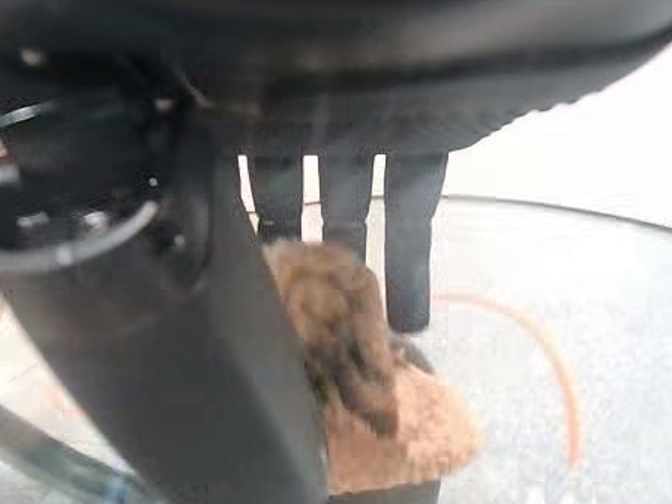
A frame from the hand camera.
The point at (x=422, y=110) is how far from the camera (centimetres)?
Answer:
6.3 centimetres
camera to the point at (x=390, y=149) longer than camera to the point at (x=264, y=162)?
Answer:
no
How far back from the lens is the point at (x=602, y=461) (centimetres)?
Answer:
14.1 centimetres
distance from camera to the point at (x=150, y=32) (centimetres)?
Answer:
4.7 centimetres
